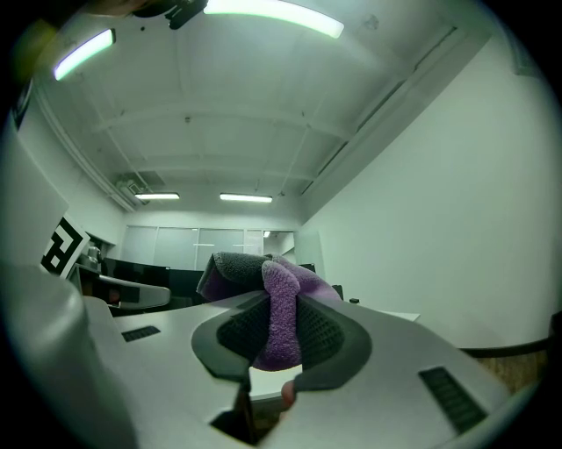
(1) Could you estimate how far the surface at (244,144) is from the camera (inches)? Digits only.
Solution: 97.7
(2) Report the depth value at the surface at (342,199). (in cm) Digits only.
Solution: 244.9
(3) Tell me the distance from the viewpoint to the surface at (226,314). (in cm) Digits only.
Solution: 6.1
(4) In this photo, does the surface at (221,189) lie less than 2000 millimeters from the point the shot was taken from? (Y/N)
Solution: N
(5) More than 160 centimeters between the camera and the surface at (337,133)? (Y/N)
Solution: Y
